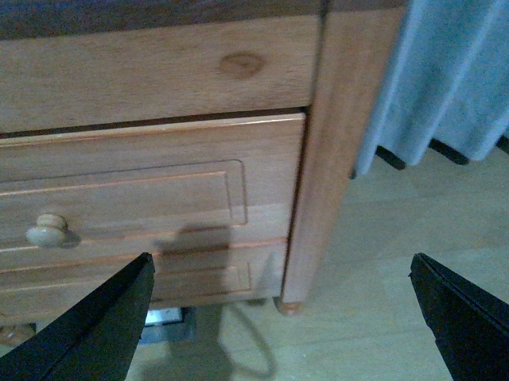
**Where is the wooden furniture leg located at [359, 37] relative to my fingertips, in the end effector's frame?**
It's 1.7 inches right, 2.3 inches up and 3.9 inches forward in the gripper's frame.

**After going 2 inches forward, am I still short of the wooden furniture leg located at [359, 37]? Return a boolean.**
True

